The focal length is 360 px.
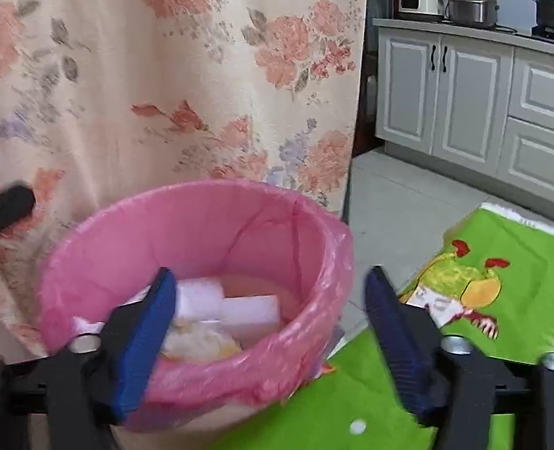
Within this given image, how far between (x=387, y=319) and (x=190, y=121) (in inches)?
14.58

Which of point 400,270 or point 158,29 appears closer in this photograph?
point 158,29

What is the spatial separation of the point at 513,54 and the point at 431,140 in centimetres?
65.9

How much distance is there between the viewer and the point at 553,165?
123.0cm

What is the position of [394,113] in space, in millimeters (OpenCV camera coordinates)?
(656, -605, 1838)

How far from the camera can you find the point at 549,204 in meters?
1.318

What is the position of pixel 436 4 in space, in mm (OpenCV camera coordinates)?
(873, -1154, 1505)

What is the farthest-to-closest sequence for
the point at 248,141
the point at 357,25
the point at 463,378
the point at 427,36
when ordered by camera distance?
the point at 427,36 > the point at 357,25 > the point at 248,141 > the point at 463,378

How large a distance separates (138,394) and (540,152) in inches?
68.13

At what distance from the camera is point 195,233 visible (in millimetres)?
388

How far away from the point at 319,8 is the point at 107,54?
329 millimetres

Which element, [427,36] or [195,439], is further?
[427,36]

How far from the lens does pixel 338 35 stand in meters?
0.525

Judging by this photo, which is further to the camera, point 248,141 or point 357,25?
point 357,25

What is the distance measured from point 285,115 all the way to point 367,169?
1.472 m

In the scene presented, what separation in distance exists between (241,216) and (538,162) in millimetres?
1547

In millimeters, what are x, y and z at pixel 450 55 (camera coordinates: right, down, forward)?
(836, -783, 1413)

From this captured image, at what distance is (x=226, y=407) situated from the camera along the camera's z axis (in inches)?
7.65

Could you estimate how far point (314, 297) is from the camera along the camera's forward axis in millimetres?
215

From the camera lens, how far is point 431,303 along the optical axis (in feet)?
0.992

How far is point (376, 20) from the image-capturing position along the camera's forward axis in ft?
5.306

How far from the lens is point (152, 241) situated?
373mm

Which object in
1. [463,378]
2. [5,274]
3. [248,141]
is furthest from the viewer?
[248,141]
